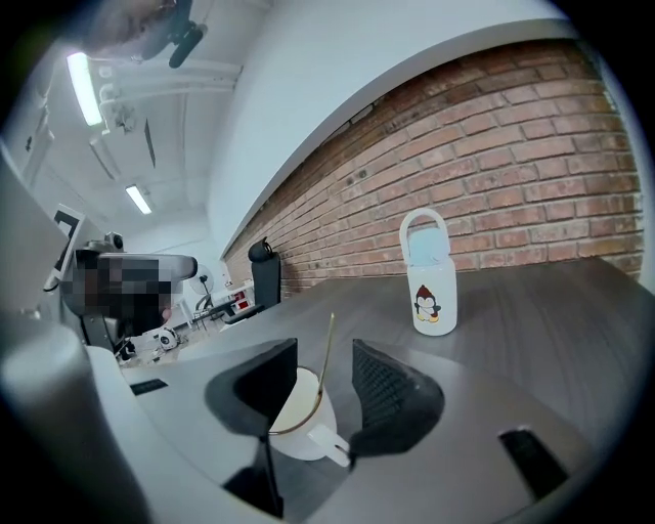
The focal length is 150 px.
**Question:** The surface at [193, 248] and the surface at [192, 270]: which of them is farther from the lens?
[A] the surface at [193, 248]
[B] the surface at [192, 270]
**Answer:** A

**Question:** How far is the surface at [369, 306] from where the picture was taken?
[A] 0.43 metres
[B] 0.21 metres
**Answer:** A

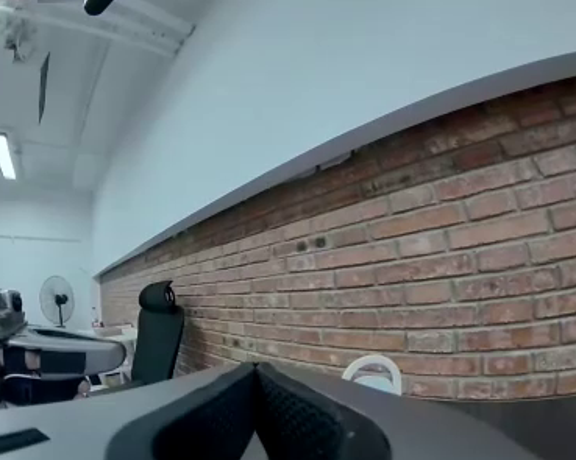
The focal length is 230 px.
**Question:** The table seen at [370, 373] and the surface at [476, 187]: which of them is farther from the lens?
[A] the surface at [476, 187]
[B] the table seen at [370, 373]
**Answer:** A

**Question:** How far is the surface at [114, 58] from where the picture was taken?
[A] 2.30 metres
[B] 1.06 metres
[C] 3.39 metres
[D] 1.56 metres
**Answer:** D

